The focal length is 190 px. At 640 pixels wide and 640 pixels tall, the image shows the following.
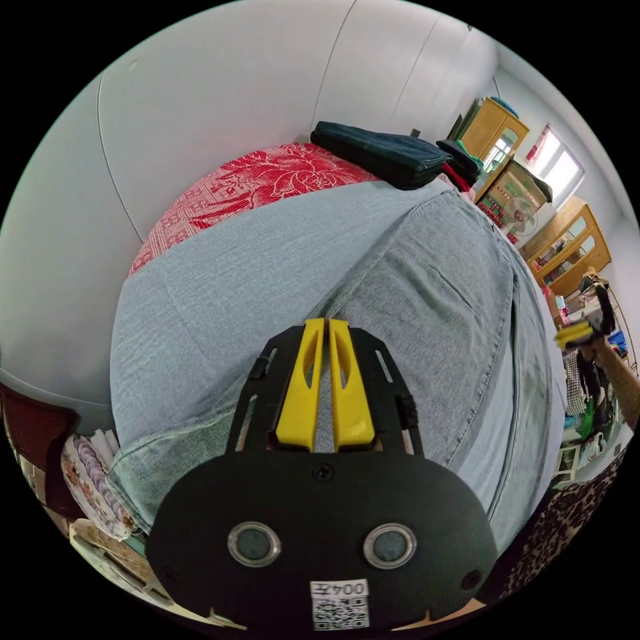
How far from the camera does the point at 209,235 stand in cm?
20.0

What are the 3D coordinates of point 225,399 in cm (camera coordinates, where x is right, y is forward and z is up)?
(-8.1, 13.8, -6.0)

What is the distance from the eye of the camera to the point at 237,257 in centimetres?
19.6

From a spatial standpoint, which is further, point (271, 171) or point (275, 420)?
point (271, 171)

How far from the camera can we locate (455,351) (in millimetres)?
211

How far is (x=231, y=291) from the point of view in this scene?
0.584 ft

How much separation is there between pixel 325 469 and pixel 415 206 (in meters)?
0.50

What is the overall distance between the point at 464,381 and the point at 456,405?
37mm

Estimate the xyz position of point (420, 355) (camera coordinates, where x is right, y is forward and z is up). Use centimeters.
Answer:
(11.1, 19.7, -3.2)

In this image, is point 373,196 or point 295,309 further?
point 373,196

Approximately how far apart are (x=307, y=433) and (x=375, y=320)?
0.16 metres

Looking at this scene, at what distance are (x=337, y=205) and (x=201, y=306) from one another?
0.26 m

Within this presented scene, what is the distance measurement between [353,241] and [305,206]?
101 millimetres

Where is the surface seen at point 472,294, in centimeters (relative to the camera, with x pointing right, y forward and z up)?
(27.1, 27.4, 5.9)

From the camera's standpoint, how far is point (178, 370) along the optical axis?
13.7 cm

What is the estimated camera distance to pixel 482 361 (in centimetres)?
21.8

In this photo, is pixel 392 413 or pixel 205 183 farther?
pixel 205 183

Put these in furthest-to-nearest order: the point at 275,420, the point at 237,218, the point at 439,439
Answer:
the point at 237,218, the point at 439,439, the point at 275,420

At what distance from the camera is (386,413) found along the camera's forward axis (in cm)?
6.8

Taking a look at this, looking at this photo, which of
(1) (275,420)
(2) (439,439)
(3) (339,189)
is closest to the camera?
(1) (275,420)

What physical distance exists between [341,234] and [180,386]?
10.45 inches

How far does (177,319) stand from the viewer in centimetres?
15.3

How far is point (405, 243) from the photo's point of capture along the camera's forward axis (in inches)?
10.98
